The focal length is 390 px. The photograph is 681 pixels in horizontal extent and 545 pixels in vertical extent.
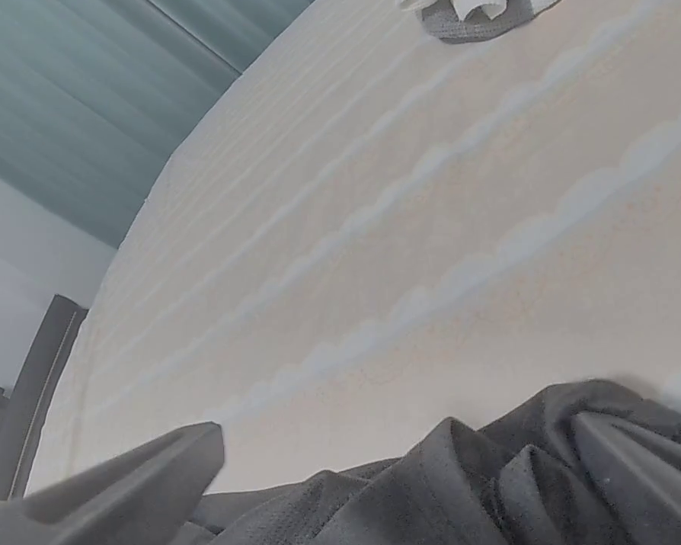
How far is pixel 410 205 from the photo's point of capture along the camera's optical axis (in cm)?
19.9

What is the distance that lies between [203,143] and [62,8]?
116.5cm

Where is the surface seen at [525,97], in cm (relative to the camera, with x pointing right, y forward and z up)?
(9.0, 16.9, 8.5)

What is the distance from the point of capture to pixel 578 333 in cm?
10.8

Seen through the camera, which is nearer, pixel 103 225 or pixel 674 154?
pixel 674 154

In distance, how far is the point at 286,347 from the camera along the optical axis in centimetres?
22.6

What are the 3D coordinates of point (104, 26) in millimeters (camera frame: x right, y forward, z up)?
(-1017, 1341, 985)

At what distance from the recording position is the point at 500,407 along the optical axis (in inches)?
4.62

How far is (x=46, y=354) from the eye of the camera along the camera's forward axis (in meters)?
1.994

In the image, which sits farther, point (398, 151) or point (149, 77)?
point (149, 77)

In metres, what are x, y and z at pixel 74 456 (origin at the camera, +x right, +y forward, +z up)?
(-0.404, 0.520, -0.281)

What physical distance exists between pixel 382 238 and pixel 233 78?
64.20 inches

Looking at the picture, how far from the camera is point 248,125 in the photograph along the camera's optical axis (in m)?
0.621

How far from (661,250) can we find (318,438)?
154mm

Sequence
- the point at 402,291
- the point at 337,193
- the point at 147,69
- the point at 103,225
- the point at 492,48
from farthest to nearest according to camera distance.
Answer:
the point at 103,225 > the point at 147,69 > the point at 337,193 > the point at 492,48 > the point at 402,291

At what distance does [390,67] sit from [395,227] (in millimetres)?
184

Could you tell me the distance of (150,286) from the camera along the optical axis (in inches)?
22.74

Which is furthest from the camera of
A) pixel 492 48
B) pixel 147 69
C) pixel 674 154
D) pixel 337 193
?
pixel 147 69

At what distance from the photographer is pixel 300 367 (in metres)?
0.206

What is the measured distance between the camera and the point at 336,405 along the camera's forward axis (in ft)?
0.570

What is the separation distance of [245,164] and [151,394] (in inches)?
11.68

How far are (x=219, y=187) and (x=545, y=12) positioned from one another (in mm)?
464

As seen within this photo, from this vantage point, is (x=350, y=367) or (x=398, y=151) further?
(x=398, y=151)
